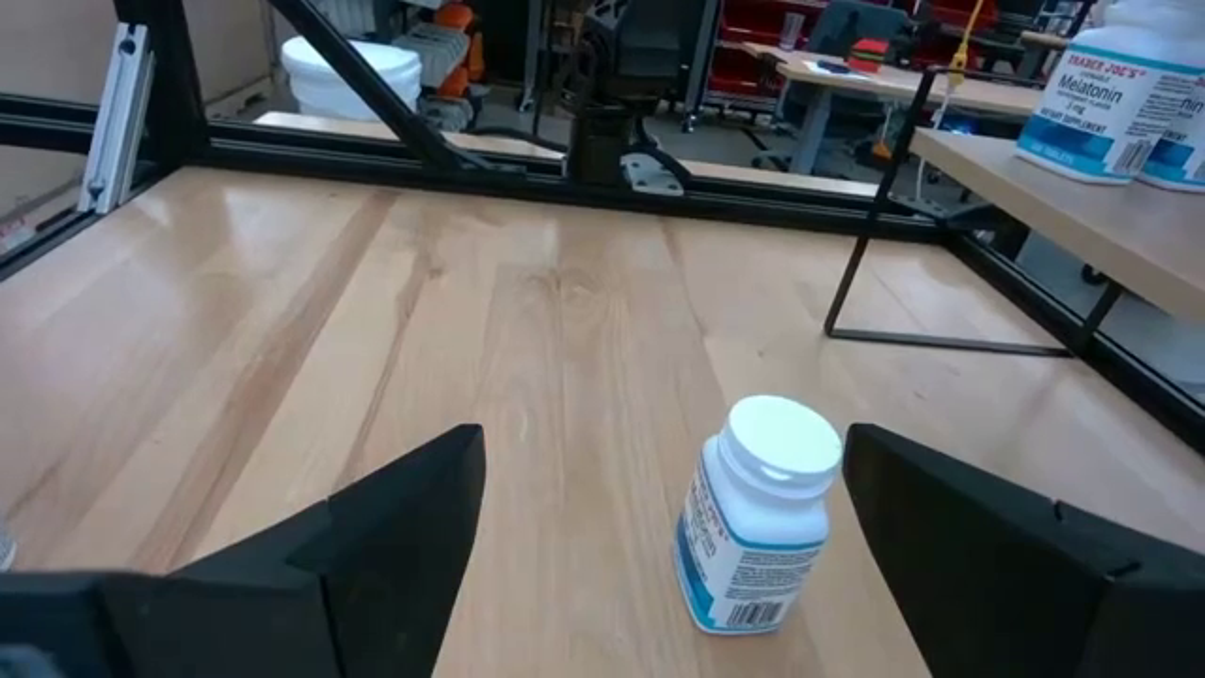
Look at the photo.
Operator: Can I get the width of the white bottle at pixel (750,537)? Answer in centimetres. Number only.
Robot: 5.0
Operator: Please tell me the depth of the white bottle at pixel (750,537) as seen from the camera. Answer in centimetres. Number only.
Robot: 19.8
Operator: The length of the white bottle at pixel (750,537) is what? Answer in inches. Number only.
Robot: 3.5
